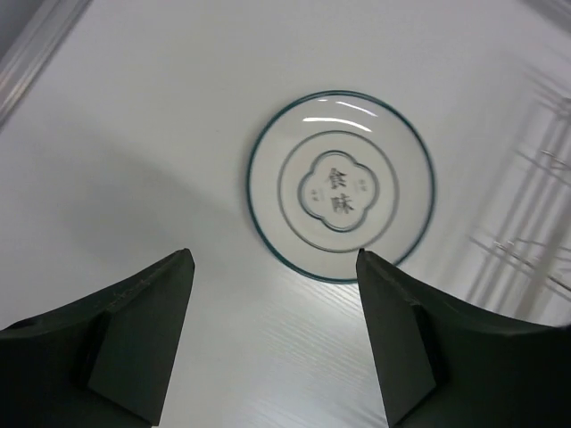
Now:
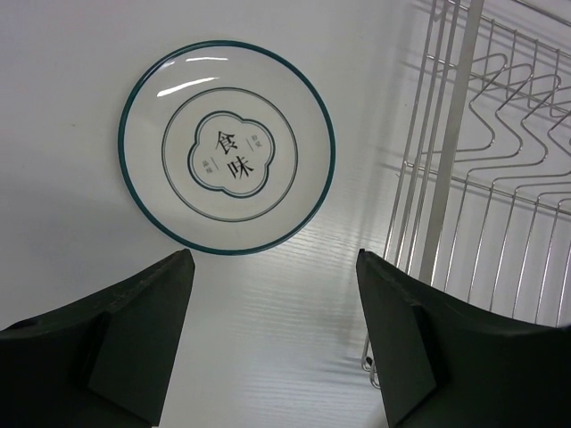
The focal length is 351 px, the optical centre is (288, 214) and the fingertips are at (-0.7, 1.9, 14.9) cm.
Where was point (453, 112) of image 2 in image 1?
[565, 213]
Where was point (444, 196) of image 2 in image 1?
[535, 291]
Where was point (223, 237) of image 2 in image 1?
[310, 261]
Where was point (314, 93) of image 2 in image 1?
[428, 157]
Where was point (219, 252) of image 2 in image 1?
[303, 273]
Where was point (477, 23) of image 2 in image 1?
out of view
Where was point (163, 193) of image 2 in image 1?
[271, 206]
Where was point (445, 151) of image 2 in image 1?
[548, 246]
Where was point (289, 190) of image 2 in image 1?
[380, 237]
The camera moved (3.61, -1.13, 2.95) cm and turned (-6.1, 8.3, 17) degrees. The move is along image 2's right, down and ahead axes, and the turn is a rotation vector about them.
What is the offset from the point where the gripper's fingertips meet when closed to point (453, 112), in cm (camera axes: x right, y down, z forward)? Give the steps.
In image 1: (565, 213)
Lens distortion: small, but the point shifts too little to triangulate reliably
Depth ~ 24.6 cm
Right of the camera = (x - centre x) * depth / focal length = (453 - 288) * 24.6 / 351 = 11.6 cm
Down from the camera = (y - centre y) * depth / focal length = (112 - 214) * 24.6 / 351 = -7.1 cm
Offset = (right, down, depth) - fingertips = (11.6, -7.1, 24.6) - (-0.7, 1.9, 14.9) = (12.3, -9.0, 9.7) cm
Between the fingers? no
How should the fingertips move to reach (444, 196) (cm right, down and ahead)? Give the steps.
In image 1: (535, 291)
Lens distortion: small, but the point shifts too little to triangulate reliably
Depth ~ 24.3 cm
Right of the camera = (x - centre x) * depth / focal length = (444 - 288) * 24.3 / 351 = 10.8 cm
Down from the camera = (y - centre y) * depth / focal length = (196 - 214) * 24.3 / 351 = -1.2 cm
Offset = (right, down, depth) - fingertips = (10.8, -1.2, 24.3) - (-0.7, 1.9, 14.9) = (11.5, -3.1, 9.4) cm
Between the fingers? no
